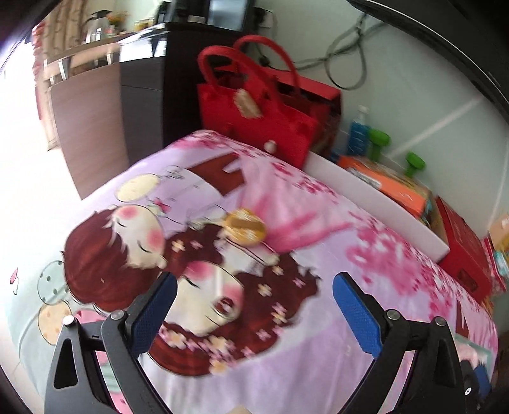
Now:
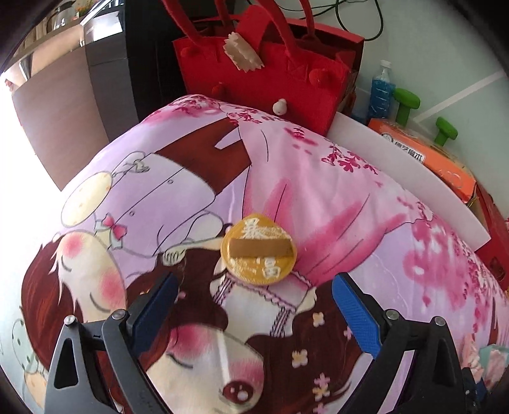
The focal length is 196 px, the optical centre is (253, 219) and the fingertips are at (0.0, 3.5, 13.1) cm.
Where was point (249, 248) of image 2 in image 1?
[240, 223]
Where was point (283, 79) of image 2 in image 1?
[273, 126]
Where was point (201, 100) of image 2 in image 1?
[215, 136]
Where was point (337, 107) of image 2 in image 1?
[312, 148]
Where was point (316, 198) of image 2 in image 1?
[284, 207]
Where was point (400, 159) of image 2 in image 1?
[359, 186]
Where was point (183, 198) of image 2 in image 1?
[203, 196]
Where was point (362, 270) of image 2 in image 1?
[311, 250]
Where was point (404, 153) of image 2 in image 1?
[362, 182]
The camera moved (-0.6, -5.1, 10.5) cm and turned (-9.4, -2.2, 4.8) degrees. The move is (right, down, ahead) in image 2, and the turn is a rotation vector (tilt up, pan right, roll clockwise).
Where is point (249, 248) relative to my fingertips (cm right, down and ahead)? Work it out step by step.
Same point in image 1: (240, 223)
Lens distortion: small
Without the rotation = (240, 223) rotated by (9.4, 2.2, -4.8) degrees = (246, 191)
Disparity in y = 191 − 248 = -57 px
Pixels from centre = 191 − 219 = -28 px
Depth = (focal length × move down − pixels from centre × move ahead) ÷ disparity = (196 × (-5.1) − (-28) × 10.5) ÷ (-57) = (-999.6 − (-294)) ÷ (-57) = -705.6 ÷ (-57) = 12.4 cm
Right of the camera = (x − centre x) × depth ÷ focal length = (249 − 253) × 12.4 ÷ 196 = -0.3 cm
Down from the camera = (y − centre y) × depth ÷ focal length = (248 − 219) × 12.4 ÷ 196 = 1.8 cm
Offset = (right, down, depth) − fingertips = (-0.3, 1.8, 12.4) − (0.0, 3.5, 13.1) = (-0.3, -1.7, -0.7) cm
If I closed now, would that point be between the fingertips? maybe
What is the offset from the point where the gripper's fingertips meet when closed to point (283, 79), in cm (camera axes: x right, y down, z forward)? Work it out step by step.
Same point in image 1: (273, 126)
Lens distortion: too large to triangulate
Estimated depth ≈ 22.1 cm
Right of the camera ≈ 4.1 cm
Down from the camera ≈ -19.6 cm
Offset = (right, down, depth) − fingertips = (4.1, -19.6, 22.1) − (0.0, 3.5, 13.1) = (4.1, -23.1, 9.0) cm
If I closed now, would that point be between the fingertips? no
